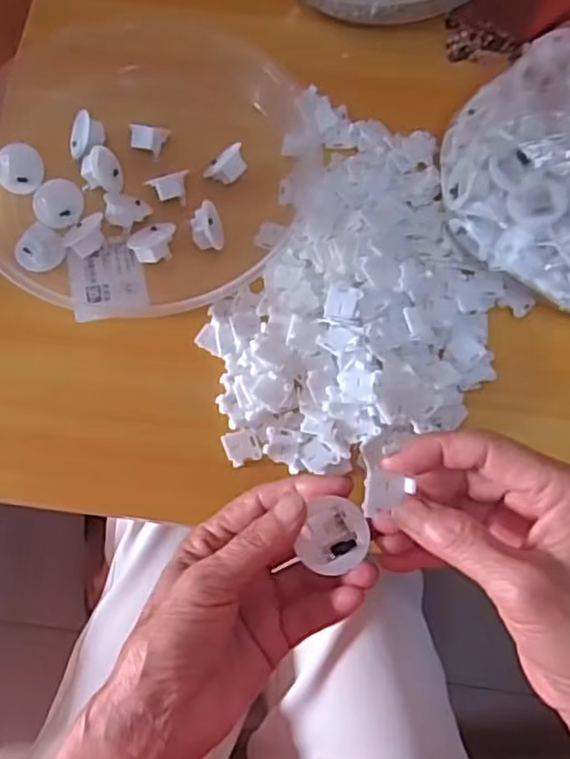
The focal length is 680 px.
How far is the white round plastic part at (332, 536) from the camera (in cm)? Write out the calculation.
Opposite edges: (332, 495), (332, 577)
True size ≈ 3.6 cm
Size in pixels = 577 - 495 = 82 px
Distance from the camera = focal length * true size / size in pixels = 680 * 3.6 / 82 = 29.9 cm
